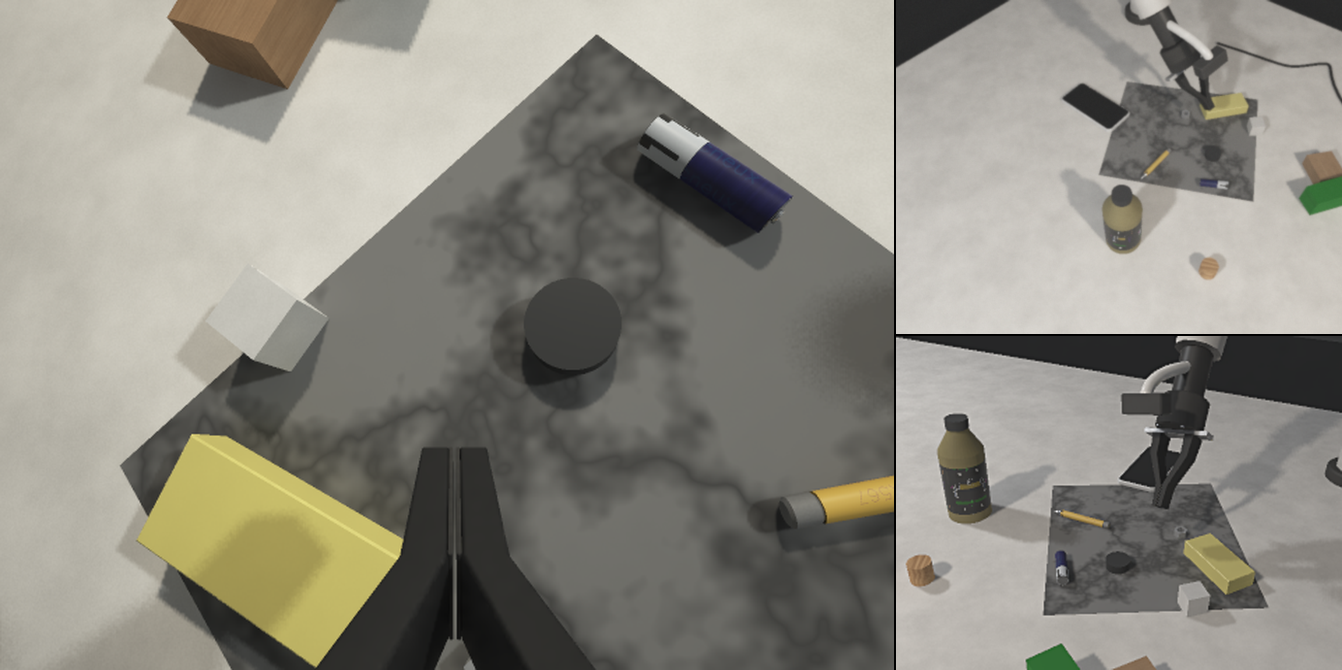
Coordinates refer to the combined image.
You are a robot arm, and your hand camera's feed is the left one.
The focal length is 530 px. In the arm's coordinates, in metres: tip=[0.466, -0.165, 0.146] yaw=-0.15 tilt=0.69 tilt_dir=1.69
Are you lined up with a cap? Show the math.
Cap: at (573, 326)
Spot straight below the gripper: (501, 476)
Offset right in the image ≈ 0.027 m
Offset up in the image ≈ 0.049 m
Image right, in the arm's axes = (cos(yaw), sin(yaw)) = (cos(-0.15), sin(-0.15)) = (0.989, -0.149)
Image up, in the arm's axes = (-sin(yaw), cos(yaw)) = (0.149, 0.989)
Move = offset right · image right + offset up · image up = 0.027 · (0.989, -0.149) + 0.049 · (0.149, 0.989) = (0.034, 0.044) m
Target = tip + move = (0.466, -0.165) + (0.034, 0.044) = (0.500, -0.121) m
Distance to move = √(0.034² + 0.044²) = 0.056 m
Lined up (within 0.02 m)? 0.056 ≥ 0.02, so no
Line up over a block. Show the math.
Block: at (267, 544)
Spot straight below the gripper: (501, 476)
Offset right in the image ≈ -0.073 m
Offset up in the image ≈ -0.021 m
Image right, in the arm's axes = (cos(yaw), sin(yaw)) = (cos(-0.15), sin(-0.15)) = (0.989, -0.149)
Image up, in the arm's axes = (-sin(yaw), cos(yaw)) = (0.149, 0.989)
Move = offset right · image right + offset up · image up = -0.073 · (0.989, -0.149) + (-0.021) · (0.149, 0.989) = (-0.075, -0.010) m
Target = tip + move = (0.466, -0.165) + (-0.075, -0.010) = (0.391, -0.175) m
Distance to move = √((-0.075)² + (-0.010)²) = 0.076 m
Lined up to begin with (within 0.02 m)? 0.076 ≥ 0.02, so no
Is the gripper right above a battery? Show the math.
Battery: at (713, 174)
Spot straight below the gripper: (501, 476)
Offset right in the image ≈ 0.073 m
Offset up in the image ≈ 0.096 m
Image right, in the arm's axes = (cos(yaw), sin(yaw)) = (cos(-0.15), sin(-0.15)) = (0.989, -0.149)
Image up, in the arm's axes = (-sin(yaw), cos(yaw)) = (0.149, 0.989)
Move = offset right · image right + offset up · image up = 0.073 · (0.989, -0.149) + 0.096 · (0.149, 0.989) = (0.087, 0.084) m
Target = tip + move = (0.466, -0.165) + (0.087, 0.084) = (0.553, -0.081) m
Distance to move = √(0.087² + 0.084²) = 0.121 m
Lined up (within 0.02 m)? 0.121 ≥ 0.02, so no
